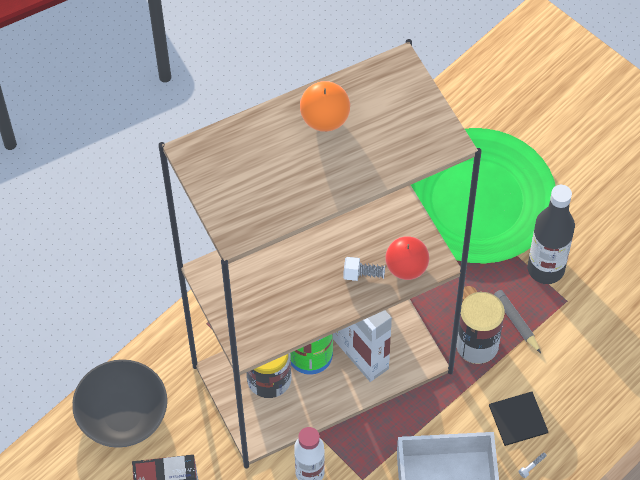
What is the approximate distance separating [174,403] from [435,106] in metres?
0.753

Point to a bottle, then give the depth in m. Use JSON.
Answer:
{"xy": [309, 455], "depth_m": 2.705}

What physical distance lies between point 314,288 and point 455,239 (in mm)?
465

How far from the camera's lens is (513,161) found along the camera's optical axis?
305.7 cm

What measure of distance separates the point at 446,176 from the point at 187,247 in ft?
3.576

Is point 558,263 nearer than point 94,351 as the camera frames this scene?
Yes

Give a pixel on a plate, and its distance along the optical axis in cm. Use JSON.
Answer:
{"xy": [498, 199], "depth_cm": 302.9}

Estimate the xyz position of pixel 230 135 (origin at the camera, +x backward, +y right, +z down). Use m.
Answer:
(-2.335, -0.112, -0.130)

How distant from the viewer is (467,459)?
281.0cm

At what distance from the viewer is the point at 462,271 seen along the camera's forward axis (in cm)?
259.0

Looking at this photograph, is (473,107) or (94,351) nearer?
(473,107)

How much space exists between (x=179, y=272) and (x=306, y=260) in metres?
0.178

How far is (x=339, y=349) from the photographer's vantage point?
2891mm

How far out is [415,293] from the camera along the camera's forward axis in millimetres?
2584

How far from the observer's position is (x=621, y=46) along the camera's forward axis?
4.264m

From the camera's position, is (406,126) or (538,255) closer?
(406,126)

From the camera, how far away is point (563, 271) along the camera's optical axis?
9.662 ft

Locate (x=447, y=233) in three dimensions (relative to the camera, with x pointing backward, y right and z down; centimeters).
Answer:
(-299.5, 20.4, -1.0)

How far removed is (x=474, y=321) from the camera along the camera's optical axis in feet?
9.151
